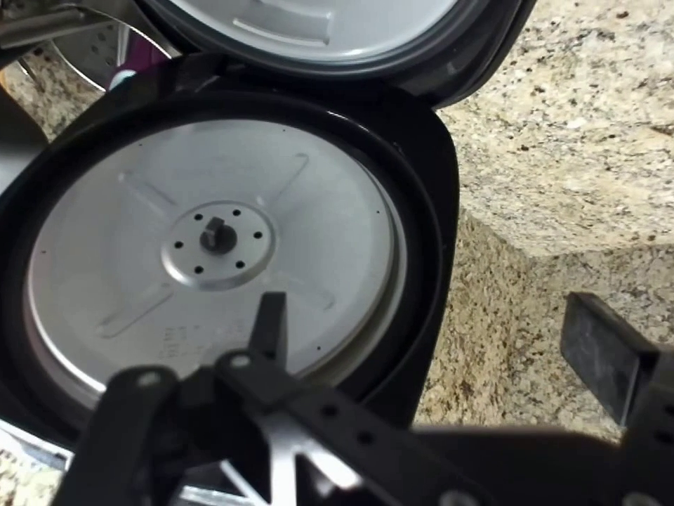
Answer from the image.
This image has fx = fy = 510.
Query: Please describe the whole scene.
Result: A black appliance that looks like a cooker stands open, showing a round silver metal plate with a dark knob in the middle. It is surrounded by speckled beige stone, with some metal kitchen items at the upper left. Black gripper parts reach in from the bottom and right.
Query: the depth at the point at x=673, y=41?
Result: 42.8 centimeters
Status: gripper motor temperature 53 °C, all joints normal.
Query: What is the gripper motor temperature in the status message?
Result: The gripper motor temperature is 53 °C.
Query: what's the gap in depth from the stone backsplash at x=611, y=139 to the point at x=531, y=326
Result: 26.4 centimeters
Query: How far are the stone backsplash at x=611, y=139 and the point at x=673, y=41 from each other?
Result: 14.3 centimeters
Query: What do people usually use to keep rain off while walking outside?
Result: An umbrella
Query: depth of the lid at x=316, y=204
Result: 26.8 centimeters
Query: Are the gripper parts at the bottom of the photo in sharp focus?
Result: No, the gripper parts at the bottom look somewhat blurry.
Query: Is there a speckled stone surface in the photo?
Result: Yes, there is a speckled stone surface on the right side.
